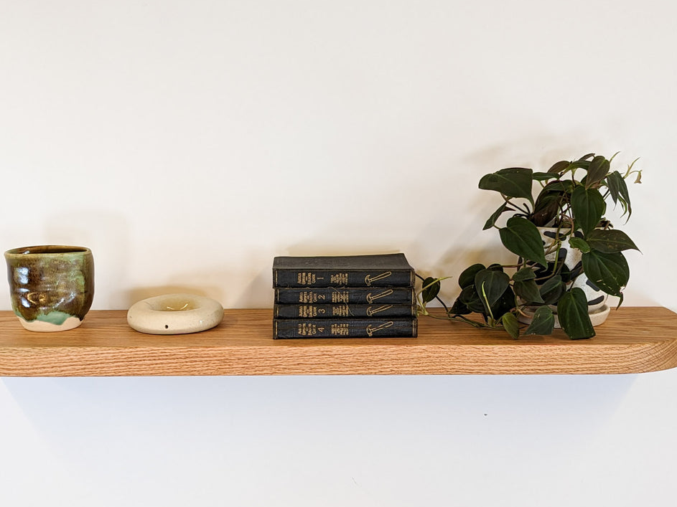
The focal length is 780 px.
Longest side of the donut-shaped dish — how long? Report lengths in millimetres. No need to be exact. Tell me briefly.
Best guess, 116 millimeters.

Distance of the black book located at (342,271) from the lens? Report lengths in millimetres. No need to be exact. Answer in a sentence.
The black book located at (342,271) sits about 919 millimeters away.

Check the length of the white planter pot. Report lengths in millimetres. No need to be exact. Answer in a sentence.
I'd say 135 millimeters.

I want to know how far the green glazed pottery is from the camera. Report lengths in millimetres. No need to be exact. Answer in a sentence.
The camera is 918 millimeters from the green glazed pottery.

